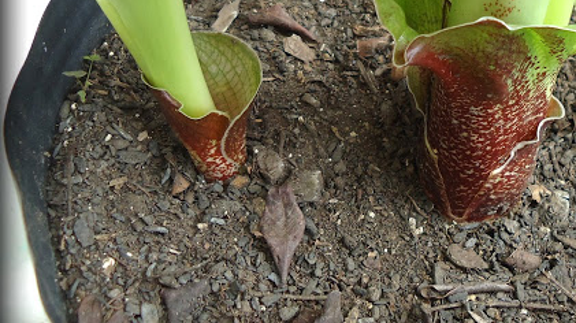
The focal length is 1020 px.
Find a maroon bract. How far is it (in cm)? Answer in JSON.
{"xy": [486, 110], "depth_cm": 34.0}
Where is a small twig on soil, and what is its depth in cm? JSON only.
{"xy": [502, 305], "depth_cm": 36.9}
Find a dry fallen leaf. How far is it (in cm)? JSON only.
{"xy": [282, 226], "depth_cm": 37.7}
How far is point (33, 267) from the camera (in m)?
0.35
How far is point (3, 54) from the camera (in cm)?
39.1
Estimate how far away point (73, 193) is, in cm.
37.3
